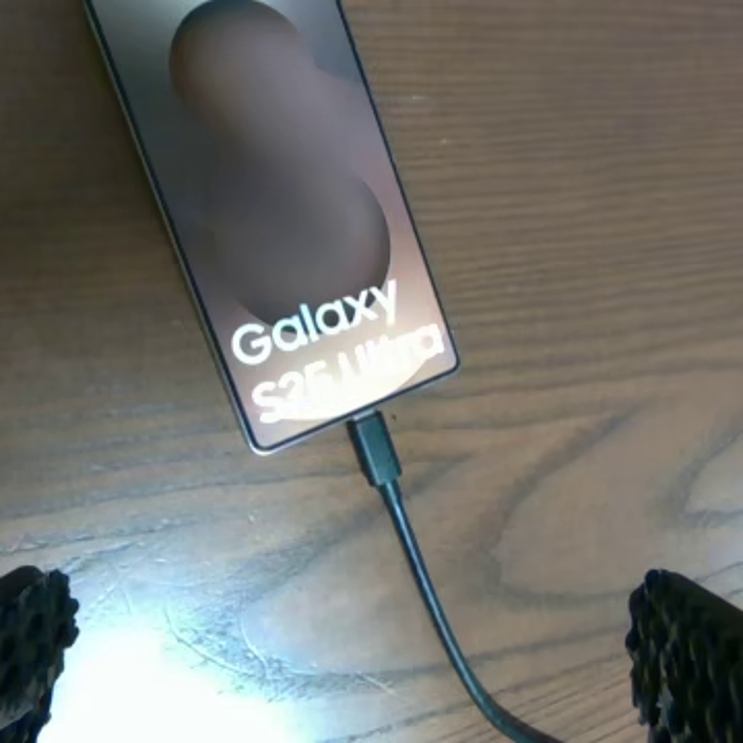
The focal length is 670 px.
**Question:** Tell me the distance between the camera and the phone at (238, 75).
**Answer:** It's 20.3 centimeters away.

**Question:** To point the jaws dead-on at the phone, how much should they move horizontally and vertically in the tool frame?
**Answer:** 3.4 centimeters left and 6.4 centimeters up, then it's aligned.

